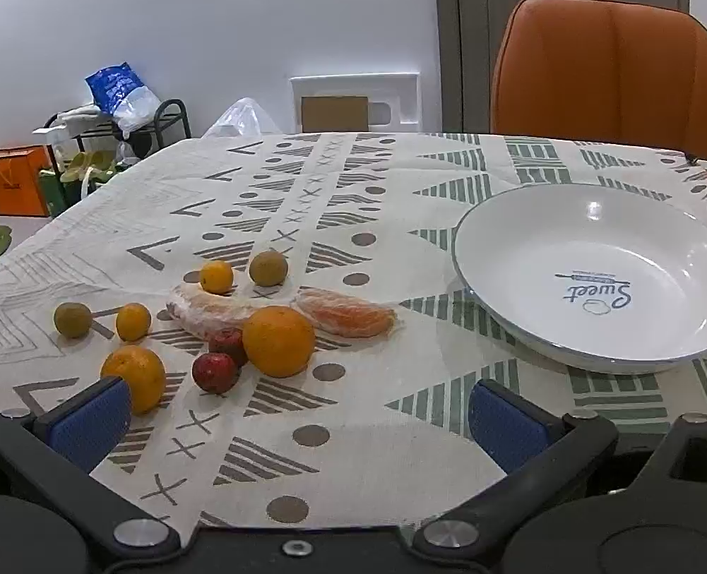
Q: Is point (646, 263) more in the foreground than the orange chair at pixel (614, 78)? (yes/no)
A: yes
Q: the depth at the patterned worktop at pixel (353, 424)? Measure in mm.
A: The depth is 264 mm.
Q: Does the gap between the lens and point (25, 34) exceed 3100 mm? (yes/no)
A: no
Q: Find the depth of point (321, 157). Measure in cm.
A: 56.6 cm or so.
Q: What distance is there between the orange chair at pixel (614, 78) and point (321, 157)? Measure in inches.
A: It's about 21.3 in.
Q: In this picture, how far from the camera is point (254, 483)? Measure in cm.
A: 23.4 cm from the camera.
